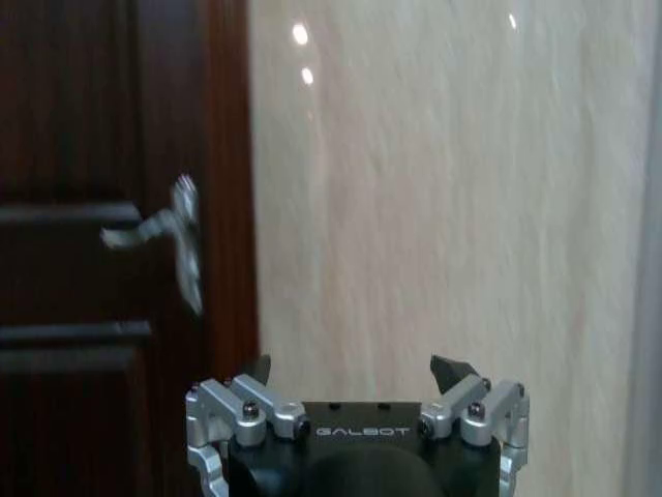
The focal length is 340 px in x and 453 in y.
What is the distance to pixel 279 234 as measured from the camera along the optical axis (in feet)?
1.358

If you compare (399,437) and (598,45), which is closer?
(399,437)

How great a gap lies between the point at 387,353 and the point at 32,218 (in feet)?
1.751

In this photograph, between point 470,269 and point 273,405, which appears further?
point 470,269

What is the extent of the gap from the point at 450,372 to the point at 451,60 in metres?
0.328

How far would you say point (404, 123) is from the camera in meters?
0.409

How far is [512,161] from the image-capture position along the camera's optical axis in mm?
417

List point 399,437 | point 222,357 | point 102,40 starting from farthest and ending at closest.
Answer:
point 102,40
point 222,357
point 399,437

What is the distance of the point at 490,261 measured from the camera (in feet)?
1.395

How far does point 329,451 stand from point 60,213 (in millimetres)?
556

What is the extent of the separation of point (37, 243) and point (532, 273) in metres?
0.698

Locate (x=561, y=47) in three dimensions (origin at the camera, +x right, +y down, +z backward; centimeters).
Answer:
(27.8, -19.0, -40.8)

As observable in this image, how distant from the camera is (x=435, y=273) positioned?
424 mm

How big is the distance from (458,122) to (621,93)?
20.6 centimetres

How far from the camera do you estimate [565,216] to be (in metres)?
0.425

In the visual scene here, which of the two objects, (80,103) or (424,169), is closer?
(424,169)

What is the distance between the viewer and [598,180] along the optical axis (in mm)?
423

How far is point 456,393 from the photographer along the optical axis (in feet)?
0.476

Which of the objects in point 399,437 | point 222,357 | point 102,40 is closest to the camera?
point 399,437

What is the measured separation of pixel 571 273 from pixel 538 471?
0.668ft

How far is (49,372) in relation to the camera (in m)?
0.514

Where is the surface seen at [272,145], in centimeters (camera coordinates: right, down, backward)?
(-7.4, -9.9, -40.6)

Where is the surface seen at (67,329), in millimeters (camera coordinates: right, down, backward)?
(-405, 86, -509)
